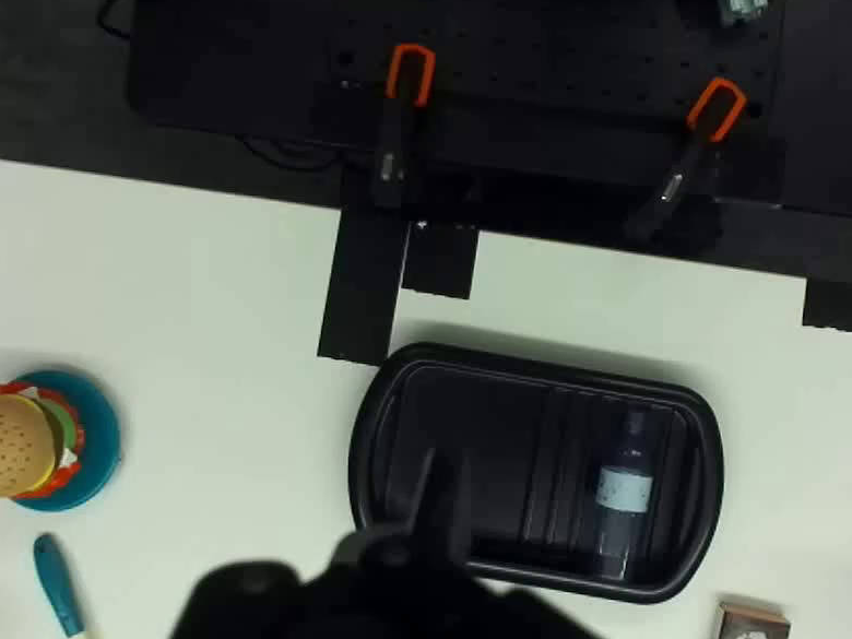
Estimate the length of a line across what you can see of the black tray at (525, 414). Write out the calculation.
Physical size ~ 25.9 cm
Edge pixels: (352, 442), (719, 505)
Size in pixels = sqrt((719 - 352)**2 + (505 - 442)**2) = 372 px
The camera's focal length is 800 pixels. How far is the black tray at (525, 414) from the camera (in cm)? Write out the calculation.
Distance from the camera = focal length * physical size / size in pixels = 800 * 25.9 / 372 = 55.7 cm
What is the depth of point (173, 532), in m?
0.588
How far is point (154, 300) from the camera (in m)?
0.583
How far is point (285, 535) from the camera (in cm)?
58.7
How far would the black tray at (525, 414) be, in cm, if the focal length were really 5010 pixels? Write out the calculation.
Distance from the camera = focal length * physical size / size in pixels = 5010 * 25.9 / 372 = 348.8 cm
